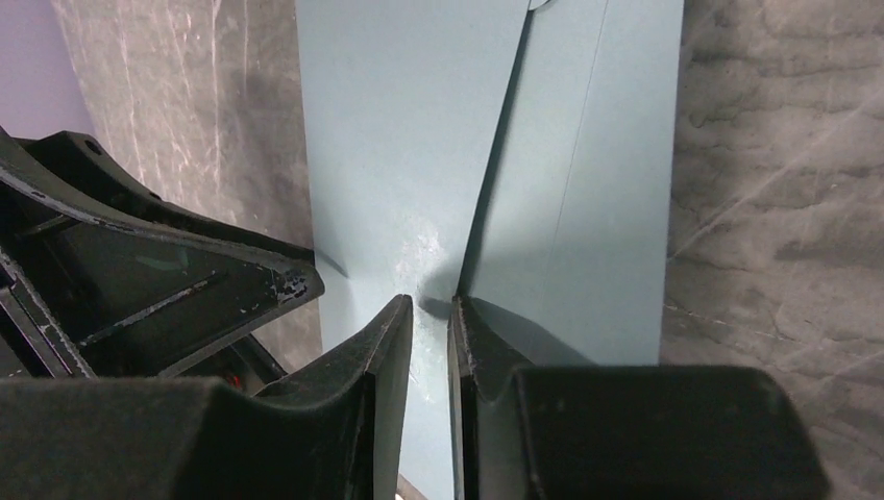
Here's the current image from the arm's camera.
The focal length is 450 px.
Operator: How much lateral travel brings the tool tip in line with the envelope @ <345, 125> in millimeters?
Robot: 31 to the left
Operator: The envelope @ <345, 125> — how far ahead of the fingertips along the approach axis in millimeters? Digits only.
Robot: 54
